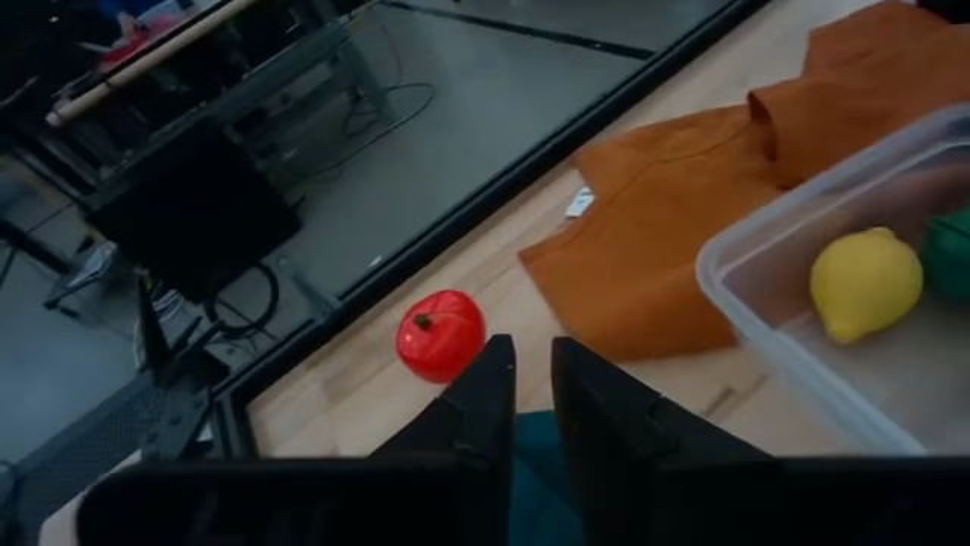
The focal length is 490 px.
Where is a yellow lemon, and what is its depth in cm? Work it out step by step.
Position in the image: (867, 270)
Opposite edges: (846, 235), (886, 327)
Size in the image = sqrt((886 - 846)^2 + (327 - 235)^2) = 100 px
True size ≈ 4.7 cm
Distance from the camera = focal length * true size / size in the image = 490 * 4.7 / 100 = 23.0 cm
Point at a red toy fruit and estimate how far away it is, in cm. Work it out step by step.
Position in the image: (443, 325)
Opposite edges: (409, 367), (473, 302)
Size in the image = sqrt((473 - 409)^2 + (367 - 302)^2) = 91 px
True size ≈ 5.5 cm
Distance from the camera = focal length * true size / size in the image = 490 * 5.5 / 91 = 29.6 cm
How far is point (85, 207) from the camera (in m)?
1.85
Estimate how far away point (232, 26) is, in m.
2.22
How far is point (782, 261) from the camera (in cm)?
25.0
